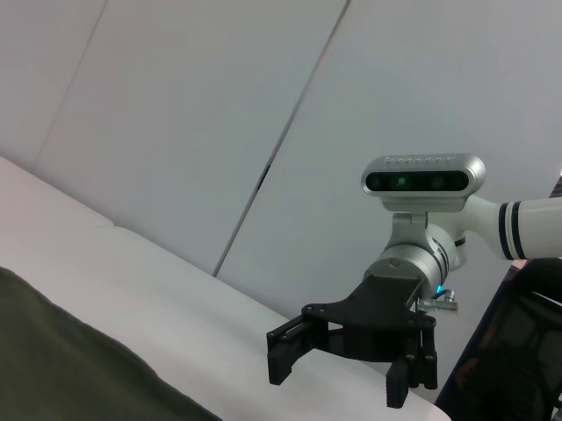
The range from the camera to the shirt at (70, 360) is 42 centimeters.
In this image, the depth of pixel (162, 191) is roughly 91 centimeters.
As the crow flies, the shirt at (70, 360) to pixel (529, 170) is 66 centimeters.
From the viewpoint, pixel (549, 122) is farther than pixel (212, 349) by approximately 18 centimeters.
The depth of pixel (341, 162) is 84 centimeters.
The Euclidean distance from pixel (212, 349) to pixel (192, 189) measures 37 centimeters.
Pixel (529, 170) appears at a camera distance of 78 centimeters.
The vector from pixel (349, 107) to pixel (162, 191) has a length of 34 centimeters.
